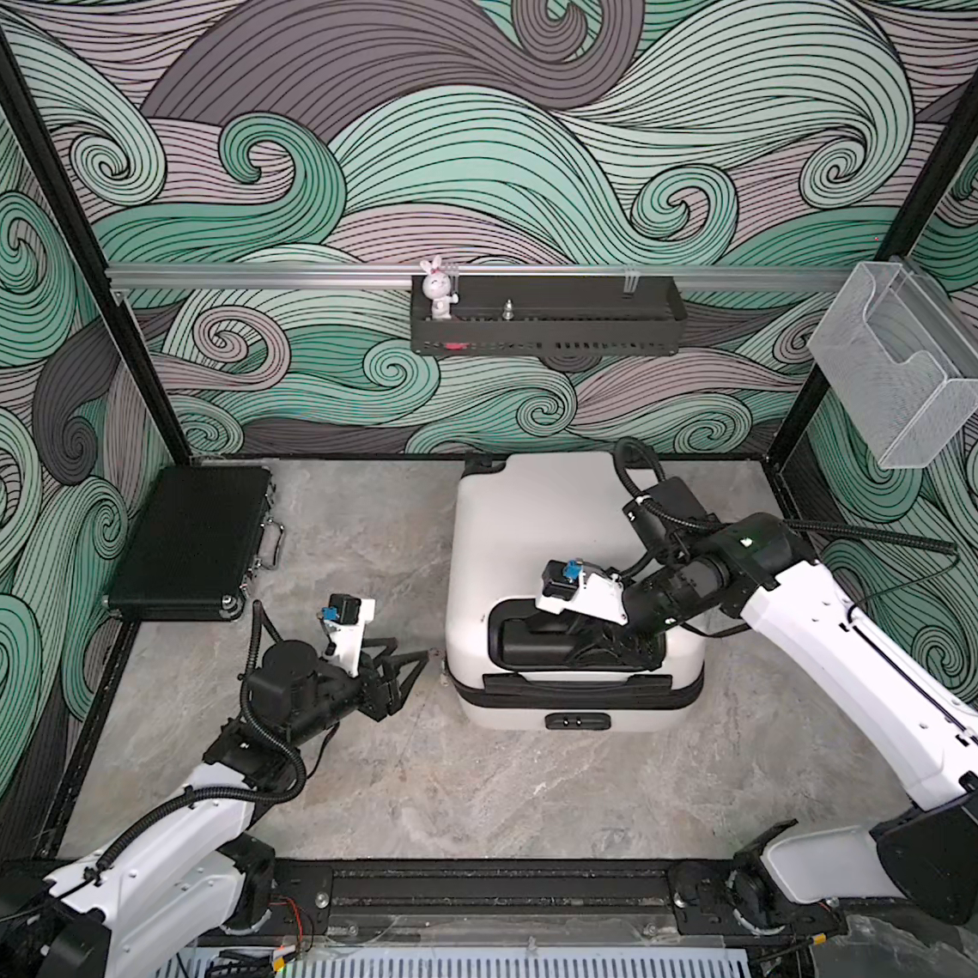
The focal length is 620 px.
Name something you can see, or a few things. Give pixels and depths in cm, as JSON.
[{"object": "black flat case", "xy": [195, 537], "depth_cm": 104.9}, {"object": "black base rail", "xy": [728, 894], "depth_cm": 74.5}, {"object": "white bunny figurine", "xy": [436, 284], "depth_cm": 89.8}, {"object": "white slotted cable duct", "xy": [596, 965], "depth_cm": 71.0}]
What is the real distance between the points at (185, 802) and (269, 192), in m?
0.796
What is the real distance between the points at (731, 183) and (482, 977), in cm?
106.6
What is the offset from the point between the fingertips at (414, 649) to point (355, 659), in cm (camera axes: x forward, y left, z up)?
-8.8, 6.3, 0.8
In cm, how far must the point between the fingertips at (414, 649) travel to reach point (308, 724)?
17.4
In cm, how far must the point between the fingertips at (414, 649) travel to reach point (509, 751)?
21.2
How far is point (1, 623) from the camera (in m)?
0.785
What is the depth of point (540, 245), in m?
0.954
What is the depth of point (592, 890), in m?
0.768
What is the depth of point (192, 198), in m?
0.895
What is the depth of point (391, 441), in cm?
124.1
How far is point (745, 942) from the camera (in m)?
0.721
